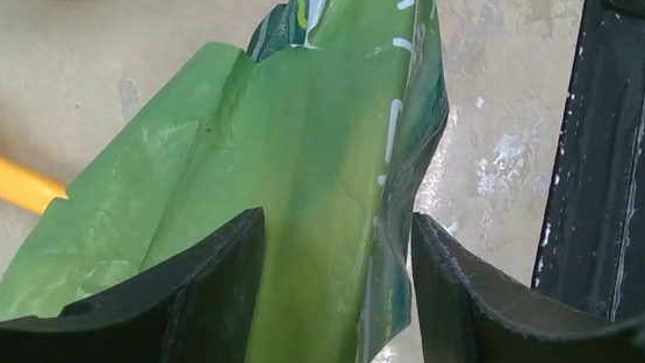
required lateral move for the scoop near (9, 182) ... Left
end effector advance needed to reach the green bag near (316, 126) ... 2.6 cm
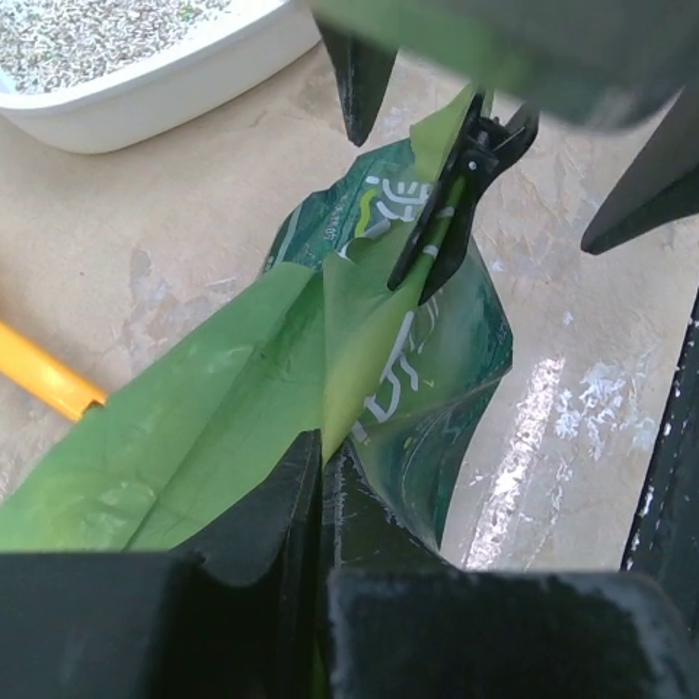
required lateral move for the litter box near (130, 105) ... Left
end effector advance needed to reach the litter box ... 24.5 cm
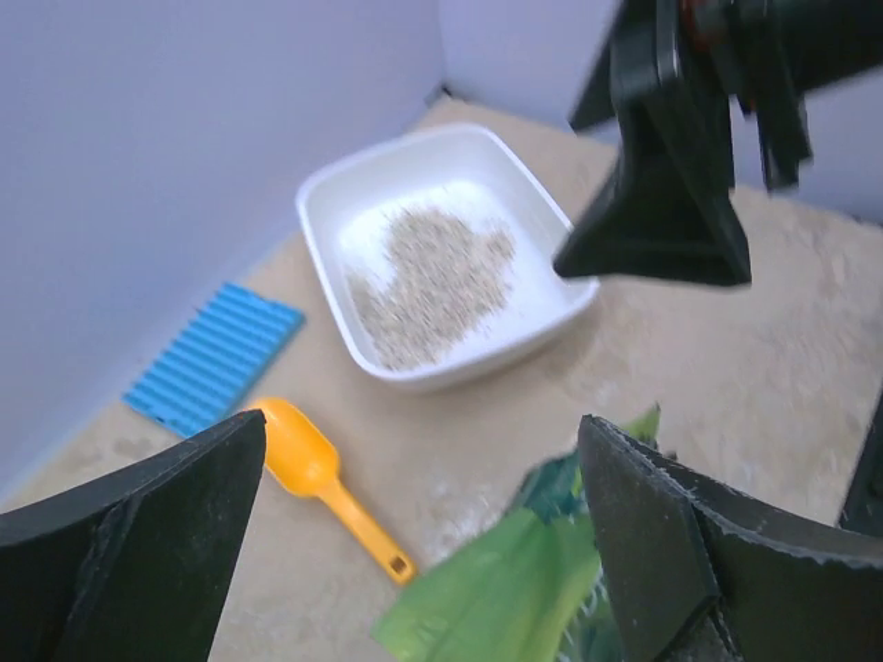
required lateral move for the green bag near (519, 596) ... Right
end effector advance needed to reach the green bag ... 0.6 cm
